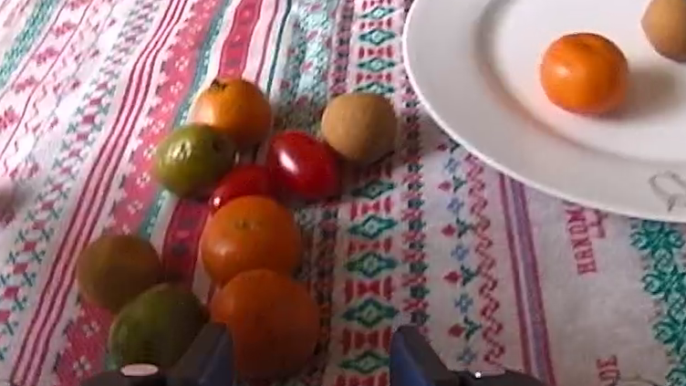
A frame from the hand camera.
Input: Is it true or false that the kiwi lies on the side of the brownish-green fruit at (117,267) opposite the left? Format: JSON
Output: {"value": "true"}
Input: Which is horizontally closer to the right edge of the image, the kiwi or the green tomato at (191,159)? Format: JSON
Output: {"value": "the kiwi"}
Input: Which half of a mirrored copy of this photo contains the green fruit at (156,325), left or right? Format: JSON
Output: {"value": "right"}
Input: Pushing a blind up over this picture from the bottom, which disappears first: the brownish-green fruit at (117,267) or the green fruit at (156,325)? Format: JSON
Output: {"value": "the green fruit"}
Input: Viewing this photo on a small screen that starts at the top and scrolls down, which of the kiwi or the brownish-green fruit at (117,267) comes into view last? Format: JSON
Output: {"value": "the brownish-green fruit"}
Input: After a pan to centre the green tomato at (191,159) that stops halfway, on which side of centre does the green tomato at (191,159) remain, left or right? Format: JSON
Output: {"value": "left"}
